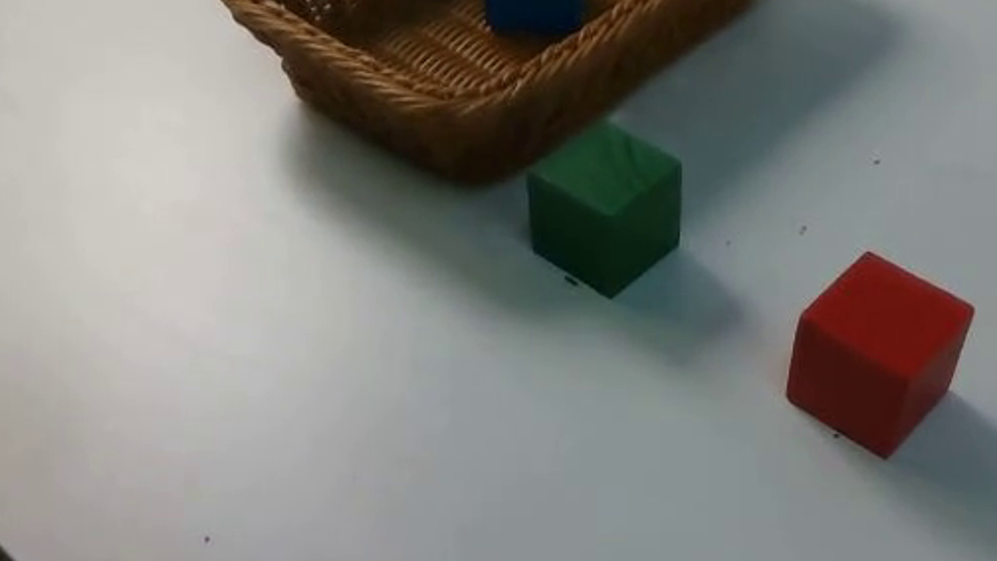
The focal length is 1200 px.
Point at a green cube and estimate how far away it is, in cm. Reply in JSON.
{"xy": [607, 199], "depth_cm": 51.8}
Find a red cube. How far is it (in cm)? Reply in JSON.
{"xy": [879, 337], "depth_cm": 46.1}
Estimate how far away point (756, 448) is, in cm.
49.2
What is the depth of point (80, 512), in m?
0.479
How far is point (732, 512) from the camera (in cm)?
47.1
